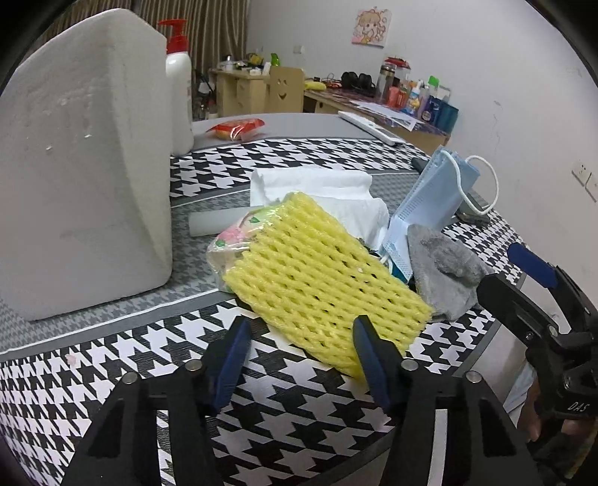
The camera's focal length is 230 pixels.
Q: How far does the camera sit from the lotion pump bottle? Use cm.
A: 19.2
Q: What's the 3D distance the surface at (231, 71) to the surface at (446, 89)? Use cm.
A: 206.2
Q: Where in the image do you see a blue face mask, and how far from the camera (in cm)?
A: (434, 194), 16.0 centimeters
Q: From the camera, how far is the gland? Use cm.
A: Gland not found.
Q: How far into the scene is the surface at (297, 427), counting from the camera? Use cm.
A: 9.5
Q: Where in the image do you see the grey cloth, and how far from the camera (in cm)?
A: (445, 269), 14.7 centimeters
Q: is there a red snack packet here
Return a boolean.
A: True
